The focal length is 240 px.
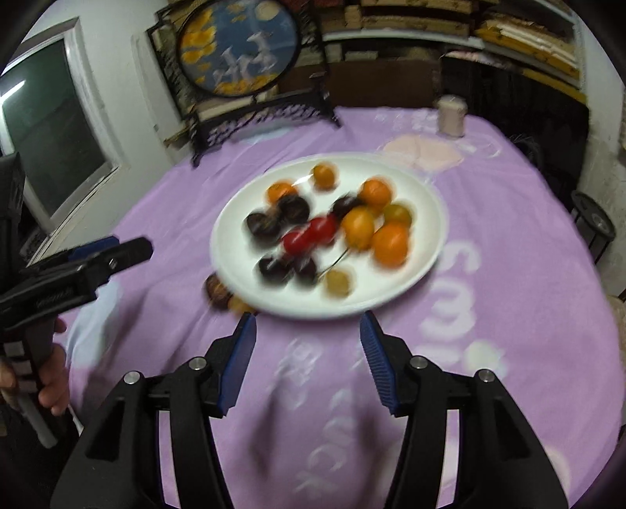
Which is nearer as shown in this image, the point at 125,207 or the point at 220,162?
the point at 220,162

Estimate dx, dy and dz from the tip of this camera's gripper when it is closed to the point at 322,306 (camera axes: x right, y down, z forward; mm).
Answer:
(10, 7, 75)

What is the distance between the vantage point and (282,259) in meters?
0.221

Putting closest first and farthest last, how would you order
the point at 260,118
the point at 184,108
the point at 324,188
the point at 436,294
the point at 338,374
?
the point at 338,374 < the point at 436,294 < the point at 324,188 < the point at 260,118 < the point at 184,108

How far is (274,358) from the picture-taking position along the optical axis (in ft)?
0.616

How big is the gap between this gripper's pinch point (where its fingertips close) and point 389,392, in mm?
67

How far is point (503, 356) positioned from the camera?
0.451 feet

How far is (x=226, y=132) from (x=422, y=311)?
621mm

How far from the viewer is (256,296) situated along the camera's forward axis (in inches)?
7.76

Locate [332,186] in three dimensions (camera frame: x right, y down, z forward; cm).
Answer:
(3.1, -9.5, 32.1)

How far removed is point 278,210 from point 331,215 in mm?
61

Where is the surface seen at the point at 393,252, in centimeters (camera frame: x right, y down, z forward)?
(7.3, -0.3, 20.3)

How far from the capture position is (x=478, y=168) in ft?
1.035

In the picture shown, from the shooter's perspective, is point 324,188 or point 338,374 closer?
point 338,374

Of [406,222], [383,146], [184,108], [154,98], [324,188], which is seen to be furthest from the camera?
[184,108]

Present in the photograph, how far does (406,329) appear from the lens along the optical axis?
182 millimetres

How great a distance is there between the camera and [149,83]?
0.926m

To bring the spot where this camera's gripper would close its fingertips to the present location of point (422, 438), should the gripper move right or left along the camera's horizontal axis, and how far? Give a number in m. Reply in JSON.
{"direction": "right", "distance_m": 0.028}

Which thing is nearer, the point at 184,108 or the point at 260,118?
the point at 260,118

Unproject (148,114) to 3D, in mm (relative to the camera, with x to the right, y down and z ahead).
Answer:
(-981, -859, 1026)

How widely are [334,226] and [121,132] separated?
1441 millimetres

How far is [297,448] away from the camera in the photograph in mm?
133

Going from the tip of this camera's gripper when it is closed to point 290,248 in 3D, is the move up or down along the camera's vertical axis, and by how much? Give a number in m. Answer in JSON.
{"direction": "up", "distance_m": 0.044}

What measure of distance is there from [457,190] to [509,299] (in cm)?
18.0

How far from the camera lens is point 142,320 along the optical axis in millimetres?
228

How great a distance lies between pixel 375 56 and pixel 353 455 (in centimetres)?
140.0

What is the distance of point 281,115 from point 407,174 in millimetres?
435
